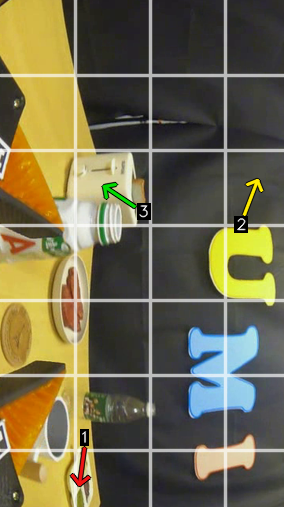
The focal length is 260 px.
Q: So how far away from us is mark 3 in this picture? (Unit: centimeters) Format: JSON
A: {"answer_cm": 52.5}
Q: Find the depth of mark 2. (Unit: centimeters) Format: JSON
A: {"answer_cm": 99.2}
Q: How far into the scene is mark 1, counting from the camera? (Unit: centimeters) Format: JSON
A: {"answer_cm": 39.9}
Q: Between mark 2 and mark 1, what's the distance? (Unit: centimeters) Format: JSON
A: {"answer_cm": 127.6}
